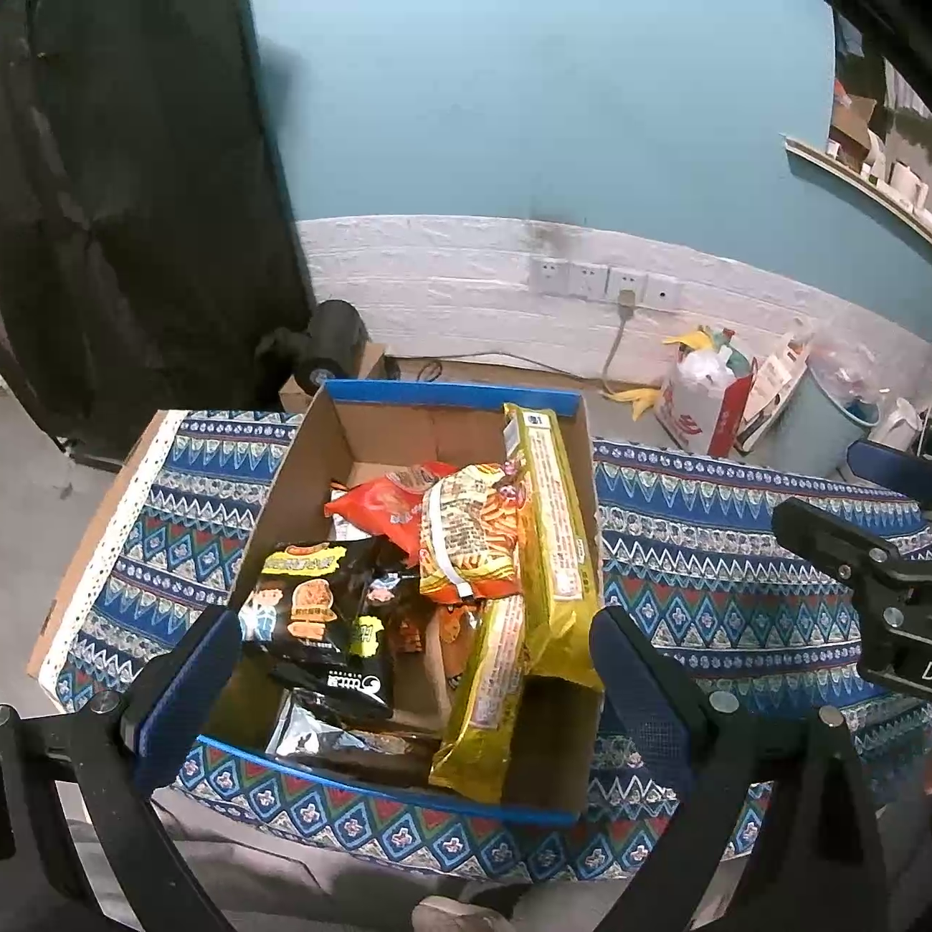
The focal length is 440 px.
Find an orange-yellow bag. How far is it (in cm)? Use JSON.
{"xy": [474, 538], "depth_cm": 24.6}
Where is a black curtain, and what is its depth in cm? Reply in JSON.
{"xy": [130, 216], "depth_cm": 41.5}
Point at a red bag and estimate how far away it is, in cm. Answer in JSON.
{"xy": [381, 502], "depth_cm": 29.8}
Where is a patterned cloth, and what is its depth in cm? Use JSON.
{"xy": [703, 538], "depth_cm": 36.2}
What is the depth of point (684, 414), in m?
0.76
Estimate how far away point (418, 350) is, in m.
1.05
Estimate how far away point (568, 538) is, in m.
0.23
